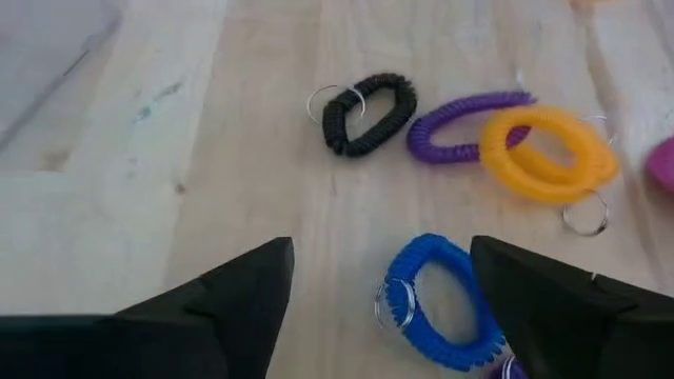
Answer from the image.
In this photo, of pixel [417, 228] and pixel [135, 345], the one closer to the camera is pixel [135, 345].
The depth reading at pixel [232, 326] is 6.3 cm.
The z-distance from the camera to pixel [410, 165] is 16.7 cm.
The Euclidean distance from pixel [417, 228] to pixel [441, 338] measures 4.7 cm.
